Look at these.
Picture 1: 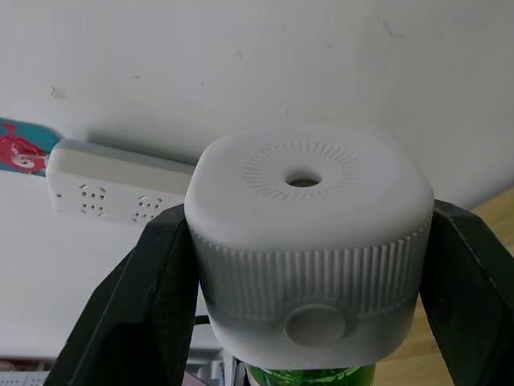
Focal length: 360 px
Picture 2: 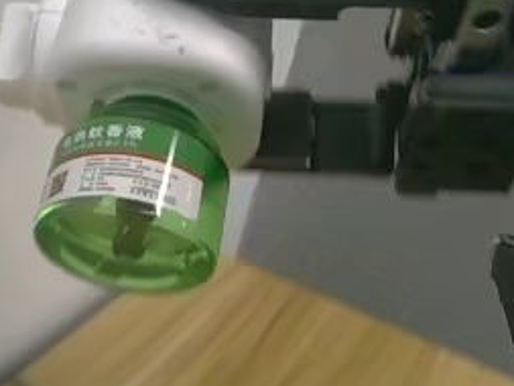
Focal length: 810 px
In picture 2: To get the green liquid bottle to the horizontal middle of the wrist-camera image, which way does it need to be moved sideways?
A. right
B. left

A

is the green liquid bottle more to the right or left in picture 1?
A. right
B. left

A

